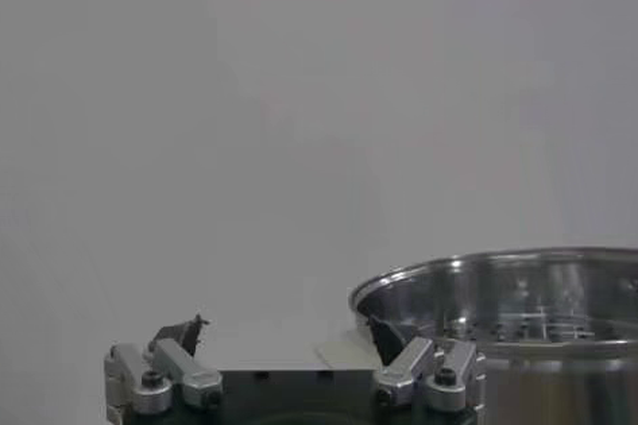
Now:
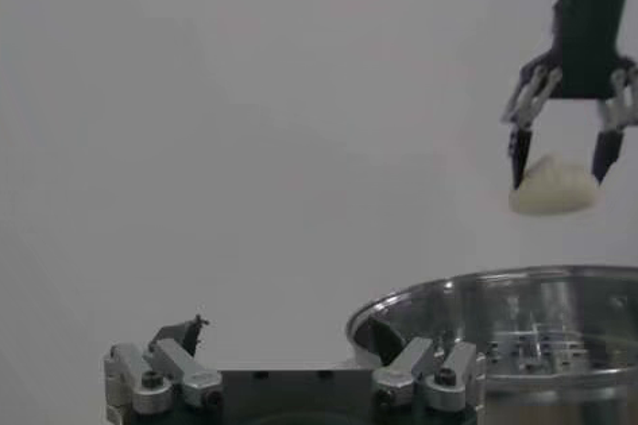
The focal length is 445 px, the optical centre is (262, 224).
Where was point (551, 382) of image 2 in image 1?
[557, 351]
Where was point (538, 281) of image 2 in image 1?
[548, 262]
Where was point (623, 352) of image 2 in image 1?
[632, 334]
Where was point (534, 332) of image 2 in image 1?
[541, 315]
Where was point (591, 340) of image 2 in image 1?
[599, 324]
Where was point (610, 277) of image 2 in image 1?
[622, 260]
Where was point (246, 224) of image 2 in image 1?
[252, 198]
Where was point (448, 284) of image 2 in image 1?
[455, 263]
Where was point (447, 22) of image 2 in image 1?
out of view
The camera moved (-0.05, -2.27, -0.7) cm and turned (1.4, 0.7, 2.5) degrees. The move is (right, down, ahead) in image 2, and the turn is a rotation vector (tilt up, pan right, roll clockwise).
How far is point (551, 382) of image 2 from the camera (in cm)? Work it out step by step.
In image 1: (557, 351)
Lens distortion: small
Without the rotation = (557, 351) rotated by (-1.4, -0.7, -2.5) degrees = (557, 349)
Shift in y = 349 − 382 = -33 px
Pixels from centre = 349 − 224 = 125 px
Depth = (focal length × move down − pixels from centre × move ahead) / shift = (445 × (-2.27) − 125 × (-0.7)) / (-33) = (-1010.15 − (-87.5)) / (-33) = -922.65 / (-33) = 28.0 cm
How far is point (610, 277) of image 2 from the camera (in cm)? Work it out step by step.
In image 1: (622, 260)
Lens distortion: small
Without the rotation = (622, 260) rotated by (-1.4, -0.7, -2.5) degrees = (615, 255)
Shift in y = 255 − 277 = -22 px
Pixels from centre = 255 − 224 = 31 px
Depth = (focal length × move down − pixels from centre × move ahead) / shift = (445 × (-2.27) − 31 × (-0.7)) / (-22) = (-1010.15 − (-21.7)) / (-22) = -988.45 / (-22) = 44.9 cm
